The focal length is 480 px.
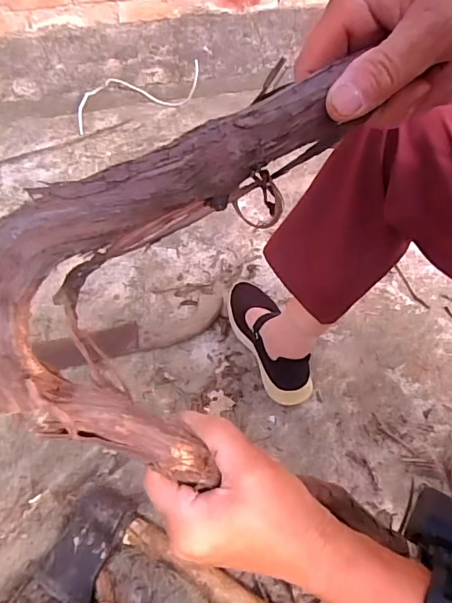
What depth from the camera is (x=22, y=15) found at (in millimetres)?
1337

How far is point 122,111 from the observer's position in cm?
137.0

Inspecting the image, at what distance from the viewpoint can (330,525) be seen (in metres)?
0.247

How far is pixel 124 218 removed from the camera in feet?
0.663

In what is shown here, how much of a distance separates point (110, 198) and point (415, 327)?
774 millimetres

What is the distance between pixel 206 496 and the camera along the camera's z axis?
0.243 meters

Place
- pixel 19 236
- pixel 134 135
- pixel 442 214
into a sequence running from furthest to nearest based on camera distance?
pixel 134 135 → pixel 442 214 → pixel 19 236

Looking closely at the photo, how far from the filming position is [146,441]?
0.230m

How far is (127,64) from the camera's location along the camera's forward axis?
1.395 meters

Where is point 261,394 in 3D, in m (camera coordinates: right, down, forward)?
(0.061, 0.153, 0.788)

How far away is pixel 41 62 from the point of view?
1.381 metres

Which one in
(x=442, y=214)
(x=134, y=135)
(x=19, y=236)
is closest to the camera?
(x=19, y=236)

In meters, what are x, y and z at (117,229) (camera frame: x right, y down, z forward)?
(-0.045, -0.030, 0.203)

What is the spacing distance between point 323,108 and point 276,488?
18.2 cm

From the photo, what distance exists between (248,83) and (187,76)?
0.181 metres

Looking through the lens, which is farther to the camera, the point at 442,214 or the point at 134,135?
the point at 134,135

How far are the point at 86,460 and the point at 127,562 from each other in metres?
0.163

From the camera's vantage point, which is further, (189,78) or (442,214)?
(189,78)

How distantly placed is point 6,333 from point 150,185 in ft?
0.272

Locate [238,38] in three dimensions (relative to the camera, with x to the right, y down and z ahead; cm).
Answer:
(4.1, -79.5, 144.4)

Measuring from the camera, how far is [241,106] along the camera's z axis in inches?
56.15

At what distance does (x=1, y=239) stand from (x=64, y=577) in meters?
0.590
